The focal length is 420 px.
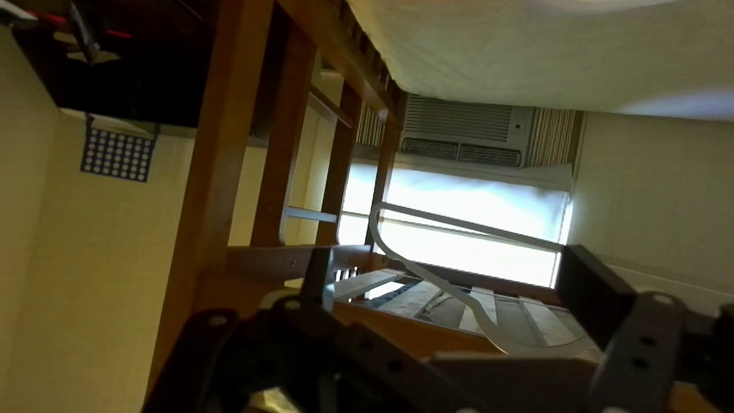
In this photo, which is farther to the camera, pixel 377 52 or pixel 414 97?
pixel 414 97

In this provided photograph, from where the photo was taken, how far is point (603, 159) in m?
1.563

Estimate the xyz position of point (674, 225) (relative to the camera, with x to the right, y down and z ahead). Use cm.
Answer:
(108.1, 5.7, 149.5)

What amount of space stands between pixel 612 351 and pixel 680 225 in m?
1.748

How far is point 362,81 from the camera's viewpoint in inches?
46.09

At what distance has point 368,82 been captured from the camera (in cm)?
118.6

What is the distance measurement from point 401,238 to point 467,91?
64.0cm

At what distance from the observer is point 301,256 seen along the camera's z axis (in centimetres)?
97.4

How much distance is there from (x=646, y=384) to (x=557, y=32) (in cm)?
101.7

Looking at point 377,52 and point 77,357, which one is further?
point 77,357

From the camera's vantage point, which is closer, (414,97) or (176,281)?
(176,281)

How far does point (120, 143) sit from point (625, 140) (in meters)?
1.984

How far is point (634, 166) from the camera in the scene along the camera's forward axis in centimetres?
153.2

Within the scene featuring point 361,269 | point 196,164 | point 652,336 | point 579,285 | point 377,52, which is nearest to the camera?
point 652,336

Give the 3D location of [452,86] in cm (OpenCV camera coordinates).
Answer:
(27.9, -41.4, 141.8)

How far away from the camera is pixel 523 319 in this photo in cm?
101.5

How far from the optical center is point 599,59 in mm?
1043

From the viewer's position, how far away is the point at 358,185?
178.3cm

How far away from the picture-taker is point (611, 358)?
0.284 feet

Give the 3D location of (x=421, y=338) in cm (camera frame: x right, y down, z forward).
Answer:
(6.7, 16.6, 54.1)

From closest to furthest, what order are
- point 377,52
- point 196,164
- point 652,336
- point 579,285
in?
1. point 652,336
2. point 579,285
3. point 196,164
4. point 377,52

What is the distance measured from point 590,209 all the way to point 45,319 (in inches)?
87.82

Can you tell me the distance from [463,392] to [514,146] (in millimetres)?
1690
